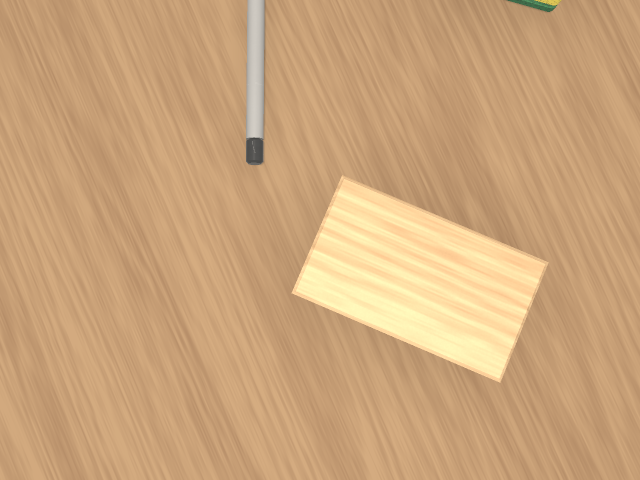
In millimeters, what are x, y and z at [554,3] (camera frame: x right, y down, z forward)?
(107, -107, 298)

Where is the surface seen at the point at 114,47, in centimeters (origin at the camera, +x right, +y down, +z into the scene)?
(-9.6, -9.0, 30.6)

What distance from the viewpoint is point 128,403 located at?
29.4cm

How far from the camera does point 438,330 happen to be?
26.4cm

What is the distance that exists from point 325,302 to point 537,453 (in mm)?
122

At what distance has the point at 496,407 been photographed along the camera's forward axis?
0.294m

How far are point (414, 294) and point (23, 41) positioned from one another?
0.704 ft

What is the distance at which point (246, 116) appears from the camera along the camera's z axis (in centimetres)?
29.8

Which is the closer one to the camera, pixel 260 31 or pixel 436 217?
pixel 436 217

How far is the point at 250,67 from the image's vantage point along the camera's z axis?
0.977 feet

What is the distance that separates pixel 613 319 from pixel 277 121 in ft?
0.584

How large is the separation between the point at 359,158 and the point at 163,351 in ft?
0.411

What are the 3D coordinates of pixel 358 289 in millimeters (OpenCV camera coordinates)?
(16, 20, 265)

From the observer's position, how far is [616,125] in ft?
0.997

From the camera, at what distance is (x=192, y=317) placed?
0.297m

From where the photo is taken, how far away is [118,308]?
0.975 ft

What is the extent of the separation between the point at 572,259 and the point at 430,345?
8.6 cm

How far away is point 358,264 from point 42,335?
0.486 ft

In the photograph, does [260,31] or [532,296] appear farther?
[260,31]

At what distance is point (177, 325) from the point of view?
29.7 centimetres
